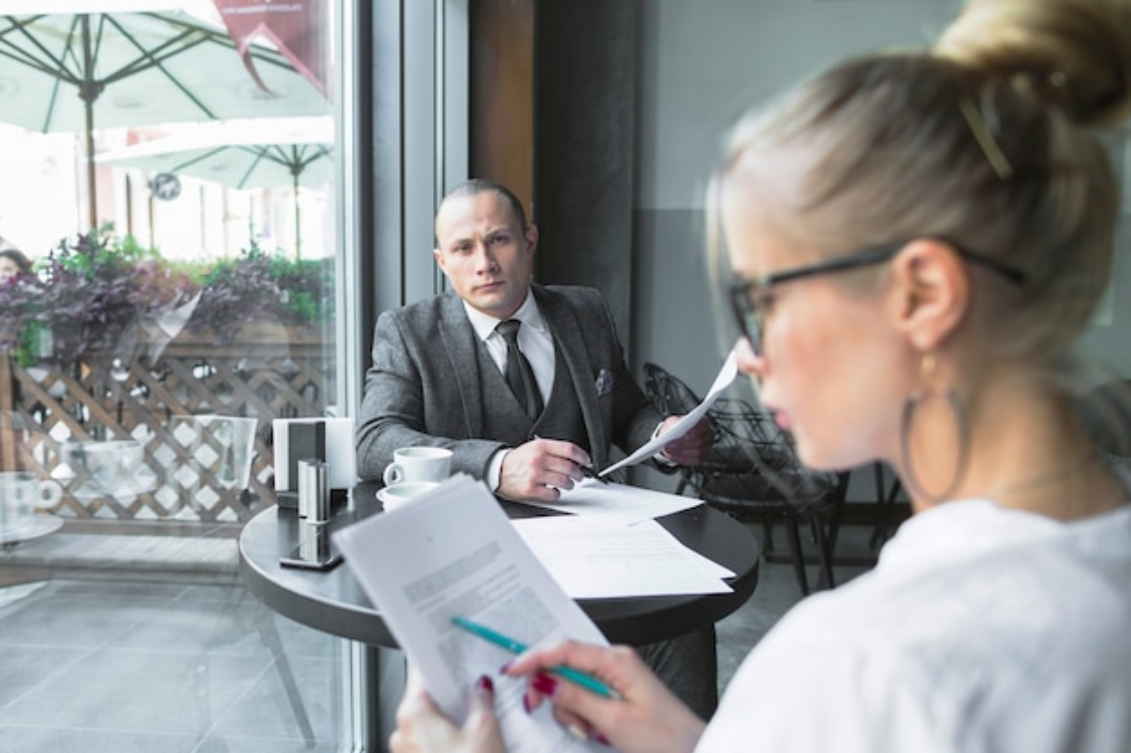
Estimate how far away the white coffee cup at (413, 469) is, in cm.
147.7
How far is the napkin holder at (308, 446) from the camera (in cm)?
151.0
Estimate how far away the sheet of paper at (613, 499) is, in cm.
150.7
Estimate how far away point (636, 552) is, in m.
1.20
